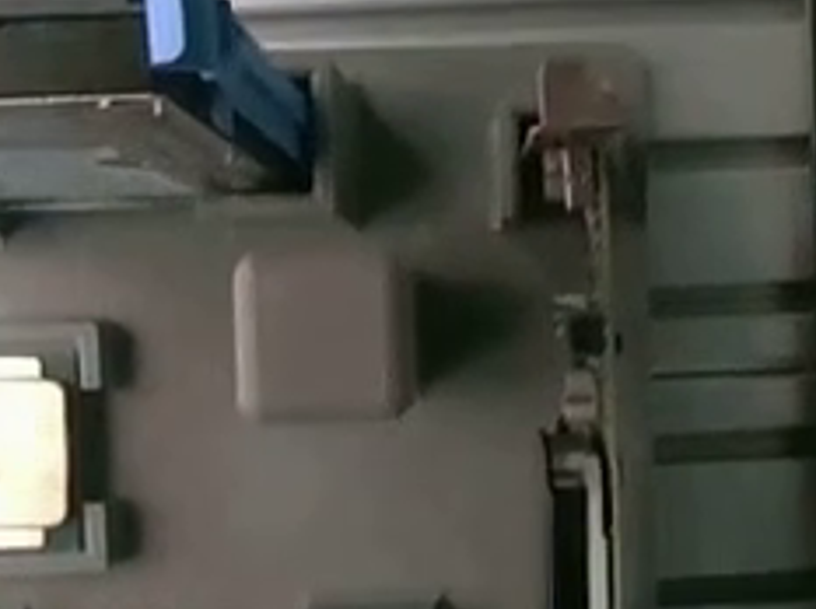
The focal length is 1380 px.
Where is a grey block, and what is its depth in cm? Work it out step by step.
Pixel: (323, 306)
Edges: (319, 244), (327, 419)
Size in the image = sqrt((327 - 319)^2 + (419 - 244)^2) = 175 px
True size ≈ 2.9 cm
Distance from the camera = focal length * true size / size in the image = 1380 * 2.9 / 175 = 22.9 cm
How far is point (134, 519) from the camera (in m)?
0.370
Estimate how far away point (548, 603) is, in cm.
30.3
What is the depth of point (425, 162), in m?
0.370
